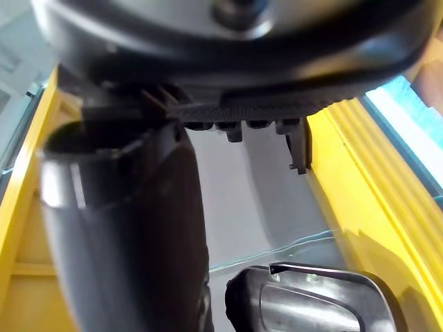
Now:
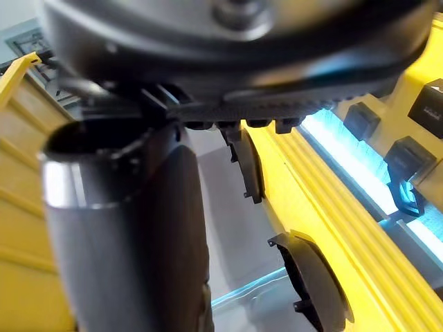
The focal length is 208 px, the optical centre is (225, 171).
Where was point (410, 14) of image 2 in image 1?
on the gripper
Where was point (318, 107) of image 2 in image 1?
on the gripper
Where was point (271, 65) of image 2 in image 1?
on the gripper
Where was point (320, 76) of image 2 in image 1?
on the gripper
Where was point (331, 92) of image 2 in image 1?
on the gripper
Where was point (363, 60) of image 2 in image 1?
on the gripper
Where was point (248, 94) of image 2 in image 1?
on the gripper
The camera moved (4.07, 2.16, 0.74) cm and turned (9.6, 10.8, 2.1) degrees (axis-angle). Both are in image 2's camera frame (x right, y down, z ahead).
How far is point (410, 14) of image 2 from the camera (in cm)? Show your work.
Same point in image 1: it moves with the camera, so can't triangulate
Depth ~ 4.5 cm
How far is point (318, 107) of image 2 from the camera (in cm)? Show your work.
Same point in image 1: it moves with the camera, so can't triangulate
Depth ~ 6.6 cm
